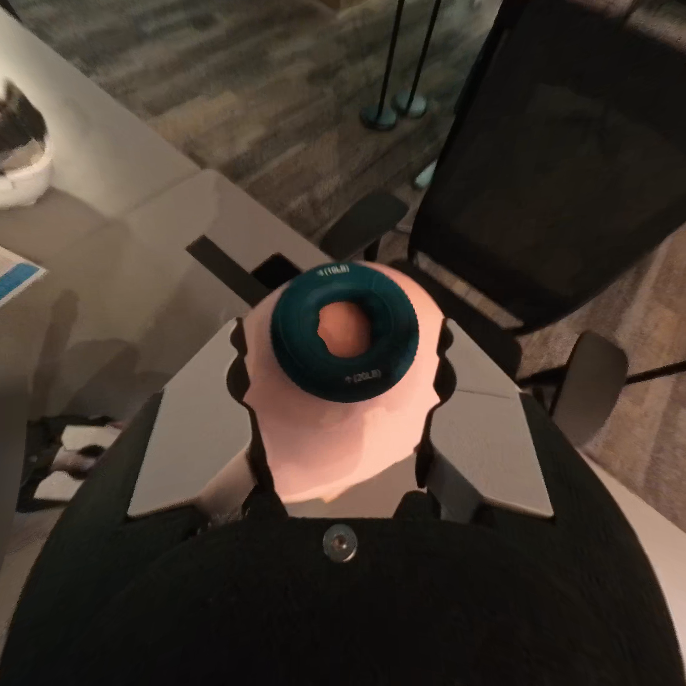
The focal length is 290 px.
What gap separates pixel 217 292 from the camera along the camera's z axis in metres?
0.53

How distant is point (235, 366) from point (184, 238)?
0.59 meters

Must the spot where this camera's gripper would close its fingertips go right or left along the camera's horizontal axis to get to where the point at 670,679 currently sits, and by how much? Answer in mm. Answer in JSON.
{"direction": "right", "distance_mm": 45}

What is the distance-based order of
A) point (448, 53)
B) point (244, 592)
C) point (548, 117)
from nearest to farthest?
point (244, 592) → point (548, 117) → point (448, 53)

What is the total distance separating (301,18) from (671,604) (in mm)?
3631

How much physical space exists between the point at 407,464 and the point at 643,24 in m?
0.75

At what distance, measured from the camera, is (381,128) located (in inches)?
72.90

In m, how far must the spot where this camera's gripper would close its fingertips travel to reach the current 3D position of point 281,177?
1.76

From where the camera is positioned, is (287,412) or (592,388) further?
(592,388)

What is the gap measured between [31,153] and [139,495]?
80.4 centimetres

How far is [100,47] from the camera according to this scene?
191.0 cm

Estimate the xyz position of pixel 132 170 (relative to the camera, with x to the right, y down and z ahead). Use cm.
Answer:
(-47.2, -38.5, 64.4)

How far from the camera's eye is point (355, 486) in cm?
42.8

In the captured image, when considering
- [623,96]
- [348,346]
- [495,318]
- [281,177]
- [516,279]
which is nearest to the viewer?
[348,346]

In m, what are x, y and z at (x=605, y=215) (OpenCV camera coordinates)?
(0.517, -0.252, 0.568)

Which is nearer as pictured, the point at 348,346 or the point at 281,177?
the point at 348,346

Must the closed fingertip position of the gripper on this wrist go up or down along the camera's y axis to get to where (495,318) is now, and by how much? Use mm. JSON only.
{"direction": "up", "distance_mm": 107}

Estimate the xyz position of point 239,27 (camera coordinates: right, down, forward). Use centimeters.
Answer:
(-78.5, -238.8, 217.7)

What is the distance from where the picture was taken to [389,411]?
163mm

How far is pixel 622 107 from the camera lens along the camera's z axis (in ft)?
1.57

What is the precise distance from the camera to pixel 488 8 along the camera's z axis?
108.97 inches

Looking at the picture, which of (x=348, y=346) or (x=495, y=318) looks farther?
(x=495, y=318)

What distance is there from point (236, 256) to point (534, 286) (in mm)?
706

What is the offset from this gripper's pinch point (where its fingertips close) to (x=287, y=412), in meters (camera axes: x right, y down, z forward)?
(-0.030, 0.051, 0.003)

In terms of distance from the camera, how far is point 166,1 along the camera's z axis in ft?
7.26

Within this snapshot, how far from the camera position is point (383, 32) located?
237.2 cm

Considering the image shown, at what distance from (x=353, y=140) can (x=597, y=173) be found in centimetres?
162.9
